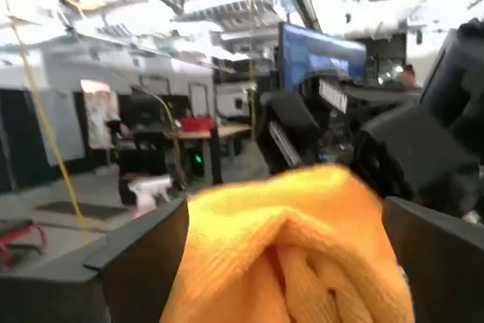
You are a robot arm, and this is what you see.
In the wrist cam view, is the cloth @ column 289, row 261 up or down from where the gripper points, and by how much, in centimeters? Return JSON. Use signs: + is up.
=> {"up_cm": -1.7}
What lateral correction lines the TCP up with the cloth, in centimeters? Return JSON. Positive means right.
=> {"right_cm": 0.2}
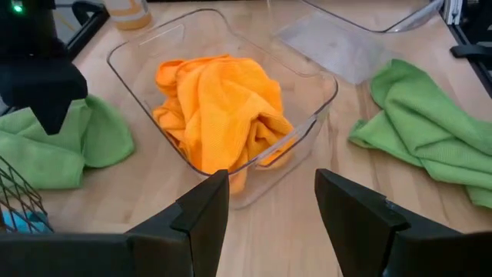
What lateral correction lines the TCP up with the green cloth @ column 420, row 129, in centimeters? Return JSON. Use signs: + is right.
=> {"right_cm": 19.6}
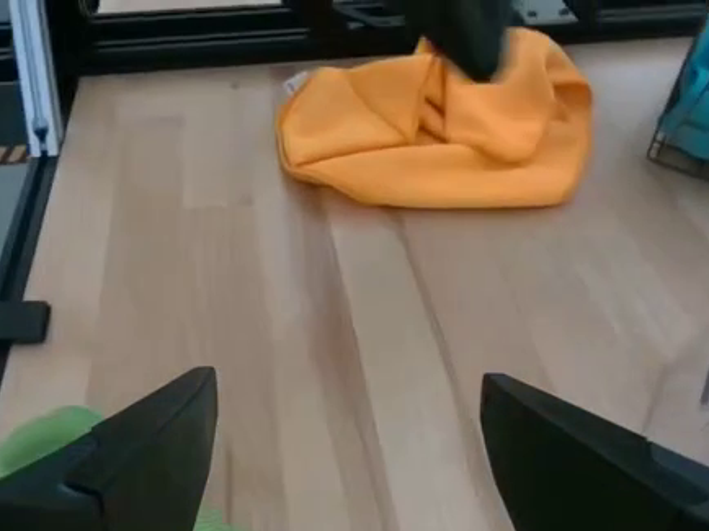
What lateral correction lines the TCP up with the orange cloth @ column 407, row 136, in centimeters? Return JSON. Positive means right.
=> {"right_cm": 6.0}
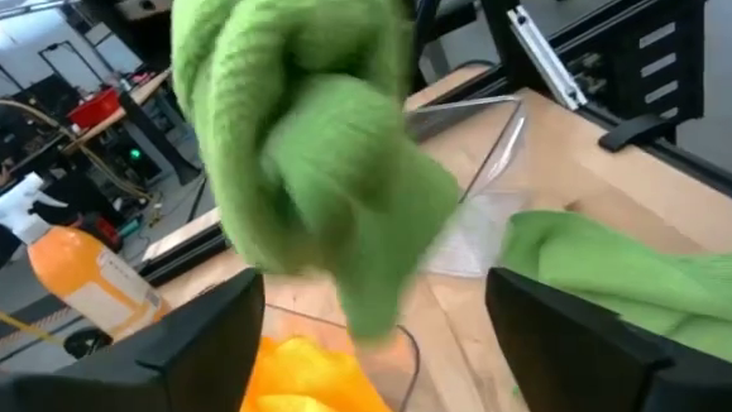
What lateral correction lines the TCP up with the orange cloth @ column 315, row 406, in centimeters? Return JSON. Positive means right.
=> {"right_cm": -2.6}
